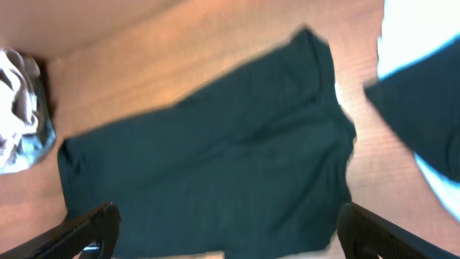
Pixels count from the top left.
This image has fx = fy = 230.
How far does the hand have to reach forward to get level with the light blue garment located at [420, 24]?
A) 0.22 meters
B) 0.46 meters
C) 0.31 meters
C
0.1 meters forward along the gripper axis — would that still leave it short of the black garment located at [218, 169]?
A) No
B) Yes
B
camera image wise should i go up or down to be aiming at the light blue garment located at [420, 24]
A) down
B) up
B
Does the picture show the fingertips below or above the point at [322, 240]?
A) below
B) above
B
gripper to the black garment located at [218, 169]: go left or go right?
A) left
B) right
A
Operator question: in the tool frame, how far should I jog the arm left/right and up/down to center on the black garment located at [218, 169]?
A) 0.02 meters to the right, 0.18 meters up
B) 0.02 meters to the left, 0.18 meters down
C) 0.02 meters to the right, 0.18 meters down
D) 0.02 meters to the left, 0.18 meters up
B
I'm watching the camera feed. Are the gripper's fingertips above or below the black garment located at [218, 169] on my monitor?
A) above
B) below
B
